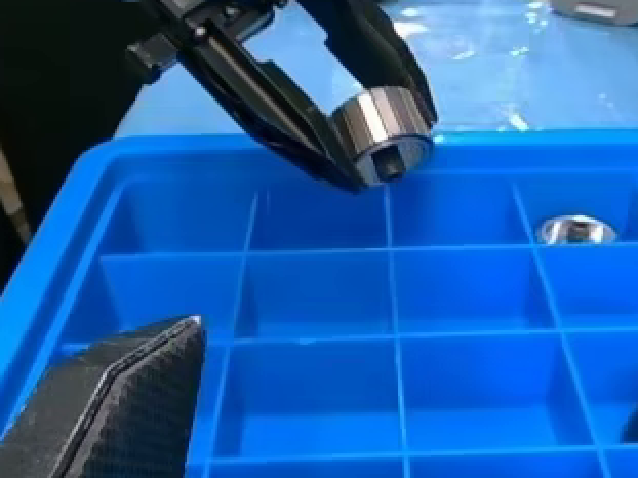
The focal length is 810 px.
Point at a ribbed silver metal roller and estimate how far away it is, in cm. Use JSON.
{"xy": [382, 126], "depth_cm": 26.6}
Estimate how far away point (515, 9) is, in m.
0.64
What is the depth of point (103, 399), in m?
0.07
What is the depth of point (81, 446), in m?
0.07
